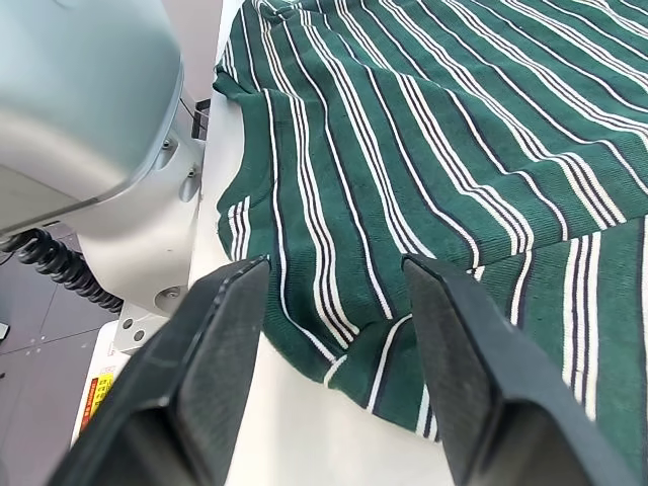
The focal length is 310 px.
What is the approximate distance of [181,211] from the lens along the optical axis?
18.0 cm

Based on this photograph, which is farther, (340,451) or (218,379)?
(340,451)

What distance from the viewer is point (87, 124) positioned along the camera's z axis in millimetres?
105

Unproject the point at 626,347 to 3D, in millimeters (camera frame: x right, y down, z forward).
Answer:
(90, 28, 92)

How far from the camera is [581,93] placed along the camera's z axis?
0.16 m

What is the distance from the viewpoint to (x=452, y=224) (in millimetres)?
125

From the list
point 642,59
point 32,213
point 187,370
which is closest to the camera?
point 187,370

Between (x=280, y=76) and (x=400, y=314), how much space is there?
0.668ft

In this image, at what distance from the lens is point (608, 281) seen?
0.10 m

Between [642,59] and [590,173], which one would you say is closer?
[590,173]

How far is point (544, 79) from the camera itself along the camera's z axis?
17.1 centimetres

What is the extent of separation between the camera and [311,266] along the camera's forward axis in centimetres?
12.3

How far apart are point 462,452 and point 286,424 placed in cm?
6.8

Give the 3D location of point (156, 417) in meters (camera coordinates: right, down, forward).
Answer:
(-0.029, 0.028, 0.053)

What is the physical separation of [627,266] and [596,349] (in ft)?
0.11

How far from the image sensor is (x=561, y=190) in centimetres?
12.0

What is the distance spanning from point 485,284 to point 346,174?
0.08 metres

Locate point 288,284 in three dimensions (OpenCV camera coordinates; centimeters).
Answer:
(-1.6, 1.1, 12.2)

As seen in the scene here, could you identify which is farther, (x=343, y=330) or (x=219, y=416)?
(x=343, y=330)

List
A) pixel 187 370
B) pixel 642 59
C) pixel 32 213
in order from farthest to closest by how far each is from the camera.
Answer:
pixel 642 59 → pixel 32 213 → pixel 187 370

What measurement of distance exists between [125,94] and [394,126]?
4.98 inches

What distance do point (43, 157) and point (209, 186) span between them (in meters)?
0.09

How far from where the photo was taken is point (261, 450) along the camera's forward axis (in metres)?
0.11
